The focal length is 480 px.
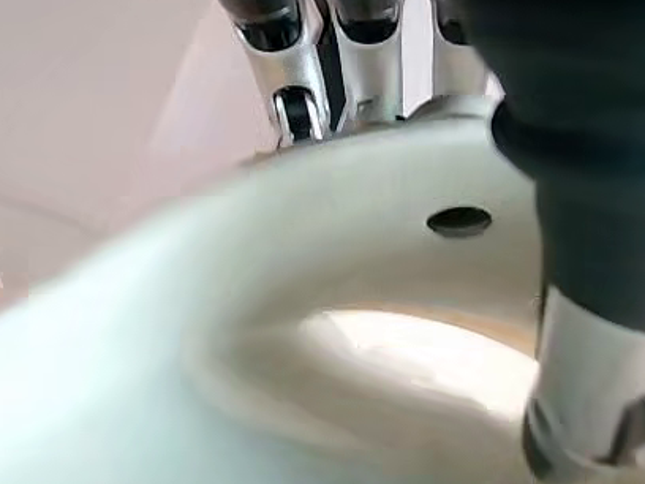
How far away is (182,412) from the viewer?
0.652 feet

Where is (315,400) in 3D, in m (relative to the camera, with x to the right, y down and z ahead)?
(-0.002, 0.061, 0.187)

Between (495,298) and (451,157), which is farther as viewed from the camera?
(495,298)

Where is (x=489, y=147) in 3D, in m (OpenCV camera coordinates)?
(0.040, -0.022, 0.108)

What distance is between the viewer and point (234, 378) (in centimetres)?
20.2

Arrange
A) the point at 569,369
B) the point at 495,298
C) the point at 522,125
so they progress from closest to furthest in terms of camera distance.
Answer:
the point at 522,125, the point at 569,369, the point at 495,298

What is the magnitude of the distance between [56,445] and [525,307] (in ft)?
0.563

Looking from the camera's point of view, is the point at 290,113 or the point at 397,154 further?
the point at 290,113

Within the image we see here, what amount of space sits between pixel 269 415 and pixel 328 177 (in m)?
0.108

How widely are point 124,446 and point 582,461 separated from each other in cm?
16.0

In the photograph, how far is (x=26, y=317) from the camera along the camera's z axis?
18.7 centimetres

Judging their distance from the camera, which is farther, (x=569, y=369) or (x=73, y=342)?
(x=73, y=342)

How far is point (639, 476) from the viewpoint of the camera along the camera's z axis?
14.5cm

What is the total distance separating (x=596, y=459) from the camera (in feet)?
0.309

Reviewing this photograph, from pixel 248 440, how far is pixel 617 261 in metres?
0.162

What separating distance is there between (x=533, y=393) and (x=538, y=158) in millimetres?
71

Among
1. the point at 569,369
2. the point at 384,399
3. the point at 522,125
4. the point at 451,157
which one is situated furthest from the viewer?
the point at 384,399

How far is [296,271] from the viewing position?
0.191 m

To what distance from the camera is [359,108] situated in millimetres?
139

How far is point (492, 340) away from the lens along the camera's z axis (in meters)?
0.149

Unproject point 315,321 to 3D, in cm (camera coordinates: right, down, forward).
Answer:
(-0.2, 3.3, 19.9)

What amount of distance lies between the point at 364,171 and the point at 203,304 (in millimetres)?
105

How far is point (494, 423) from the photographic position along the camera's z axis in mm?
138
